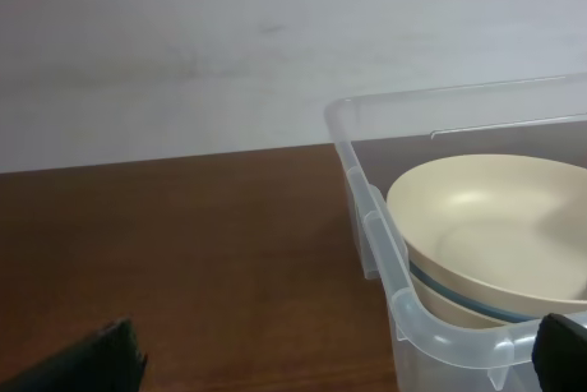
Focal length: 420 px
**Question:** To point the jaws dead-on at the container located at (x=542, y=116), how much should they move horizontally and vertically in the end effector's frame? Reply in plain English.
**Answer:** The sideways and vertical offset from the gripper's axis to the container located at (x=542, y=116) is 193 millimetres to the right and 37 millimetres down.

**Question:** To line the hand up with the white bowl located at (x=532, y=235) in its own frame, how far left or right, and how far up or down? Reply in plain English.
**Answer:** Move 162 millimetres to the right and 116 millimetres down.

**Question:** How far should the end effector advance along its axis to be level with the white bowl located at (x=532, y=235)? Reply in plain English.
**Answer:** The white bowl located at (x=532, y=235): 229 millimetres.

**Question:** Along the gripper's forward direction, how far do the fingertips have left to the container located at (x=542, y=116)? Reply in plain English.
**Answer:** Something like 318 millimetres.

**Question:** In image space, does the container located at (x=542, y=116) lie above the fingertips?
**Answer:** Yes.

